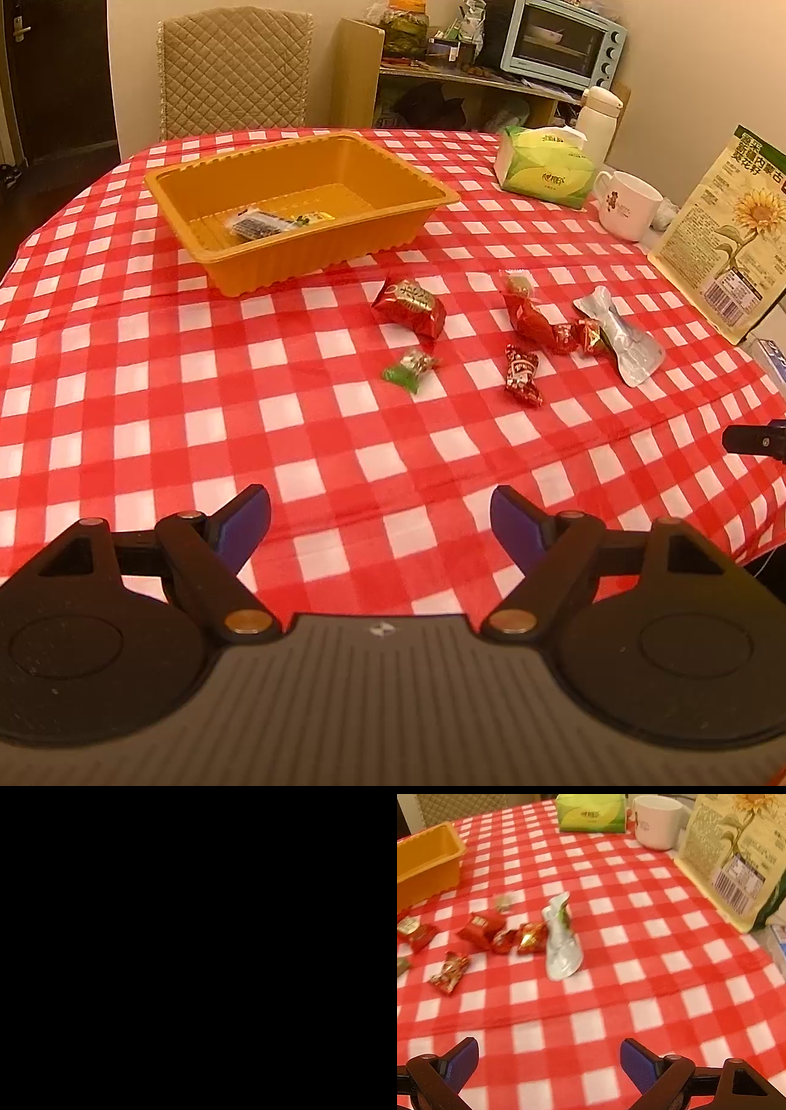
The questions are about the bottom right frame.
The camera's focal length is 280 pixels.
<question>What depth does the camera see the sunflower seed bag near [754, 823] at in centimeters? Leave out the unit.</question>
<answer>29</answer>
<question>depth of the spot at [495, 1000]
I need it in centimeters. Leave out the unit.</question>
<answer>27</answer>
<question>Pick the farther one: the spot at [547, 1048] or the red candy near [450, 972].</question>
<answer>red candy near [450, 972]</answer>
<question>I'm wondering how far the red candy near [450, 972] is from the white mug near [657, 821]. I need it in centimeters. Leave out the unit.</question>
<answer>39</answer>
